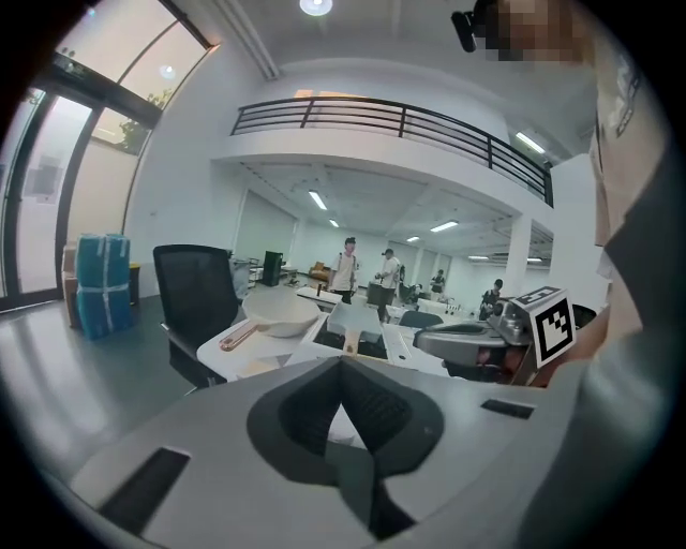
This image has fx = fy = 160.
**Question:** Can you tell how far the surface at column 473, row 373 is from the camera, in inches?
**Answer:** 5.9 inches

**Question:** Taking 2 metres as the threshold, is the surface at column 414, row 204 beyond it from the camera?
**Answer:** yes

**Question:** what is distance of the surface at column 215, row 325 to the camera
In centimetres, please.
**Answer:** 77.8 centimetres

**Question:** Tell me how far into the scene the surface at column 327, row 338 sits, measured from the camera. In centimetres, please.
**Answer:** 47.8 centimetres

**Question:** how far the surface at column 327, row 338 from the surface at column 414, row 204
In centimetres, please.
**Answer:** 361.8 centimetres

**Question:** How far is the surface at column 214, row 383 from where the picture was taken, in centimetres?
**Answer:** 44.6 centimetres

